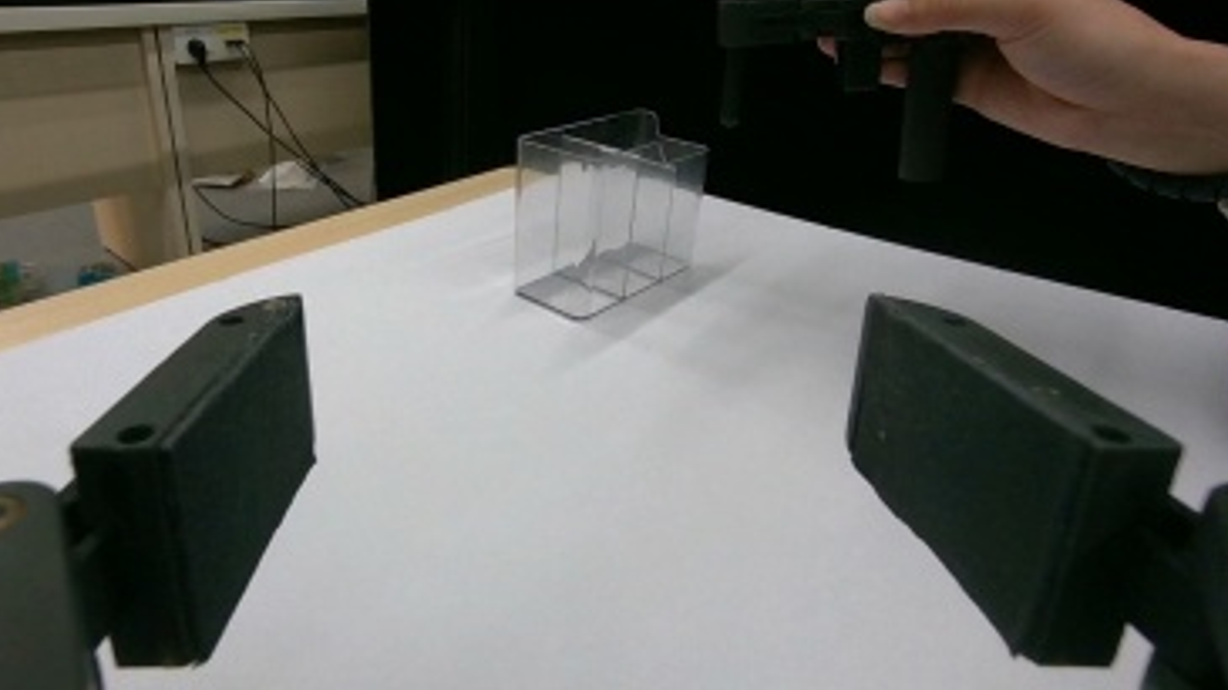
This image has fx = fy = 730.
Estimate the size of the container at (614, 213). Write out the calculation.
True size ≈ 12.6 cm
Opposite edges: (610, 116), (610, 307)
Size in the image = 307 - 116 = 191 px
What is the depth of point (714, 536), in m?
0.287
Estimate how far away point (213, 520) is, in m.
0.071
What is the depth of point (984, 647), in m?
0.245
